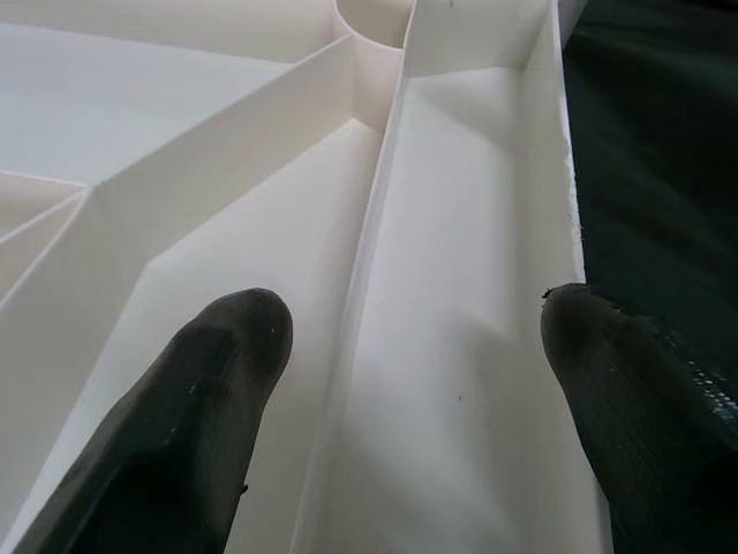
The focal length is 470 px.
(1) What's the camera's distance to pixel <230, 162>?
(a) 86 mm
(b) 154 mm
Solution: (b) 154 mm
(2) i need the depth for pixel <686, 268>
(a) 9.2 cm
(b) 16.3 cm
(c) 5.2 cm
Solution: (b) 16.3 cm
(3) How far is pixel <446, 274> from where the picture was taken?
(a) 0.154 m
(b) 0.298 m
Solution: (a) 0.154 m
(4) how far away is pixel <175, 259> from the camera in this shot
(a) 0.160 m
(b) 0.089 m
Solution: (a) 0.160 m
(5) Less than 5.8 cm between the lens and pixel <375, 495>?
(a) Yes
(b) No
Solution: (b) No
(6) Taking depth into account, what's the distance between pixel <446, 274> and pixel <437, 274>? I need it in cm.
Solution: 0.3 cm
